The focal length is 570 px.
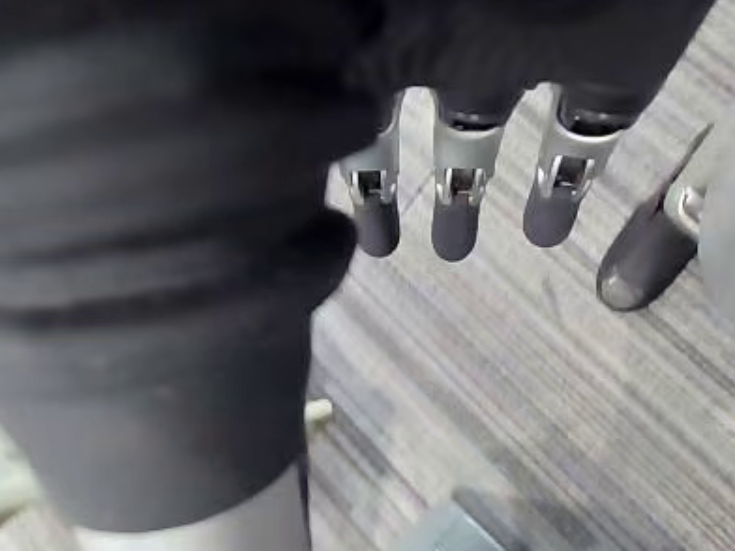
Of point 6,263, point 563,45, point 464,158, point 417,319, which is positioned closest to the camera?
point 6,263

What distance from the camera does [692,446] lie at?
0.52 m

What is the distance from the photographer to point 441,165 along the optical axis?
0.15 metres

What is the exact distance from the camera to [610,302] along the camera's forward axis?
0.55 m

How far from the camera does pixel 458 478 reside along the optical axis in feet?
2.13

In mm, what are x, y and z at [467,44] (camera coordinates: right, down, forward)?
(13, -30, 73)

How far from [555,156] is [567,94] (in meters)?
0.03

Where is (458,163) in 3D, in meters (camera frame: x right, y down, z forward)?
(0.024, -0.029, 0.148)

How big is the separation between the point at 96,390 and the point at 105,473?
0.01m

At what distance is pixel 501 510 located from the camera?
0.62m

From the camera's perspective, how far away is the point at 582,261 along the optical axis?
0.57m

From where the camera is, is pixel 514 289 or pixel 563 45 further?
pixel 514 289

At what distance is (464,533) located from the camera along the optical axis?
0.57m

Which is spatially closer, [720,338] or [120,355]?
[120,355]

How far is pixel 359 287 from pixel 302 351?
64.1 centimetres

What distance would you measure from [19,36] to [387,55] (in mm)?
36

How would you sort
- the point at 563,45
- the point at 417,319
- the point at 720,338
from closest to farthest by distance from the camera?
the point at 563,45
the point at 720,338
the point at 417,319

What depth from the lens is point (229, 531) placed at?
0.212 feet

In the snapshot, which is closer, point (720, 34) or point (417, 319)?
point (720, 34)

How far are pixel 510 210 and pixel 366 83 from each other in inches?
22.53

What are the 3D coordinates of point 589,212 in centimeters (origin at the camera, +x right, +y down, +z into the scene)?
(23.2, -6.6, 57.0)

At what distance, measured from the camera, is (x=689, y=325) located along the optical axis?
0.52 metres

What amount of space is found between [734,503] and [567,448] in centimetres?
16.7
